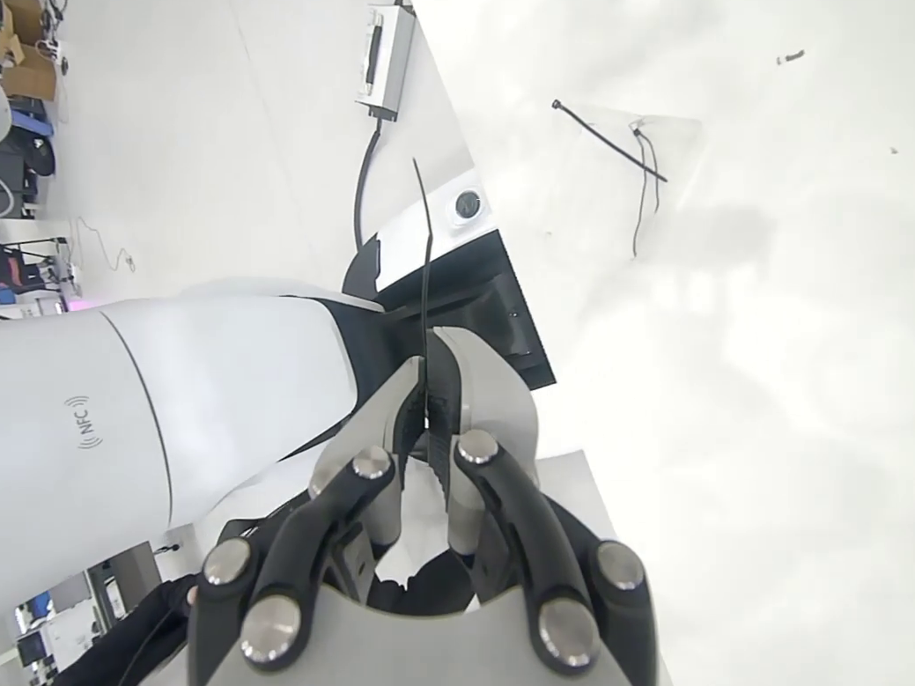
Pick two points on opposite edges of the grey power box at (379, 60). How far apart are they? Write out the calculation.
True span ≈ 12.8 cm
Edges: (364, 59), (407, 64)
Span in pixels = √((407 − 364)² + (64 − 59)²) = 43 px
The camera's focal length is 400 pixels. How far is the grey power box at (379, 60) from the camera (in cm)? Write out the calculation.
Depth = focal length × true span ÷ span in pixels = 400 × 12.8 ÷ 43 = 119.1 cm
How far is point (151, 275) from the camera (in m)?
2.81
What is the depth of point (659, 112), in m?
0.28
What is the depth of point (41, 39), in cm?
295.8
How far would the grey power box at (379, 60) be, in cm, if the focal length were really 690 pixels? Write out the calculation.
Depth = focal length × true span ÷ span in pixels = 690 × 12.8 ÷ 43 = 205.4 cm
